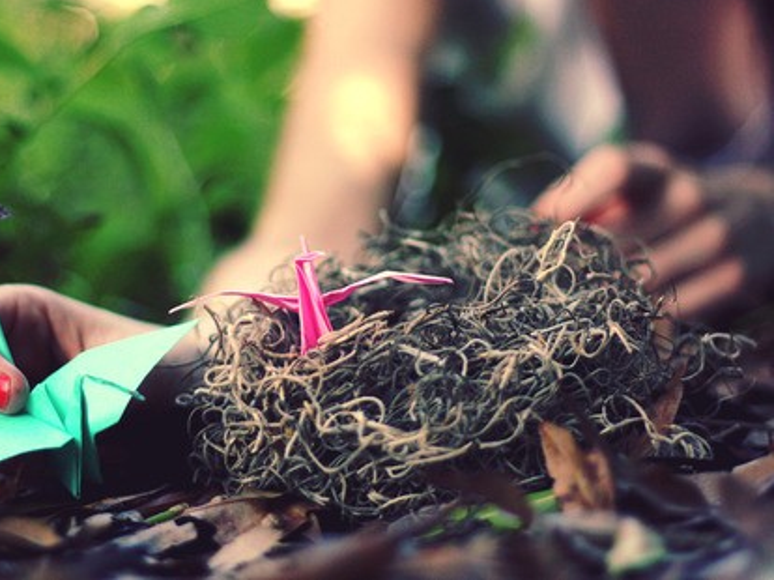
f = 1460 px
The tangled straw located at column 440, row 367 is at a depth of 498 mm.
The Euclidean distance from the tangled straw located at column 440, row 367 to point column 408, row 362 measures 14 mm.
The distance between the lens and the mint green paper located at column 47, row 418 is 505 mm.
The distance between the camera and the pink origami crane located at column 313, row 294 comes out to 515 mm.
